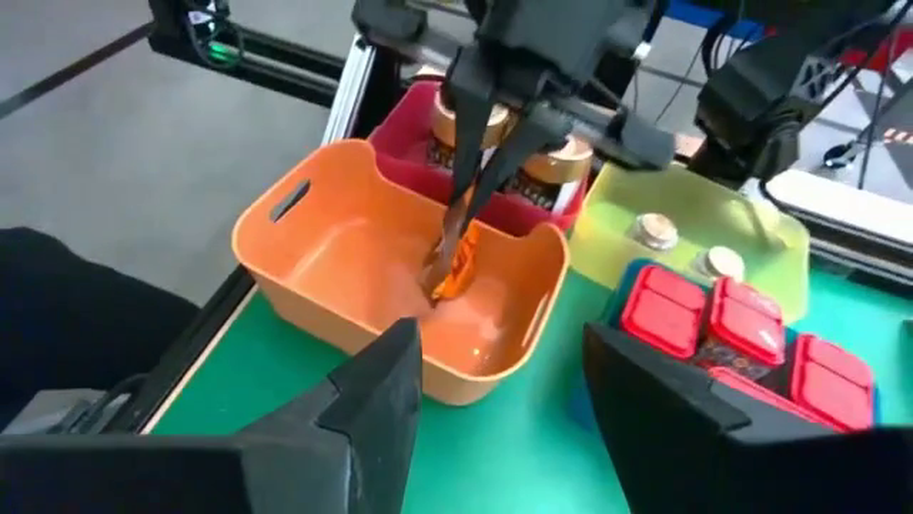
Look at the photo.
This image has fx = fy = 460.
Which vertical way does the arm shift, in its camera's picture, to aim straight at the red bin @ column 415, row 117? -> up
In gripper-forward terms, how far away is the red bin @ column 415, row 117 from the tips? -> roughly 0.349 meters
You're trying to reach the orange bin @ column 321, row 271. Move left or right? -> left
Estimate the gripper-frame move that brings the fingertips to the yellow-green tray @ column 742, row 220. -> right: 0.255 meters, down: 0.063 meters and forward: 0.325 meters
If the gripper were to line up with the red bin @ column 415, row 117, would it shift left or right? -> left
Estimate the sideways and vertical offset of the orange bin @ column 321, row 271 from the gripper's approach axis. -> left: 0.125 meters and down: 0.084 meters
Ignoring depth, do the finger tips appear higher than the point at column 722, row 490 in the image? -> yes
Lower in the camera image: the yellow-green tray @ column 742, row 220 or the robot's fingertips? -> the robot's fingertips
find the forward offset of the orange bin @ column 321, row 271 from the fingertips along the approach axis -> roughly 0.248 meters
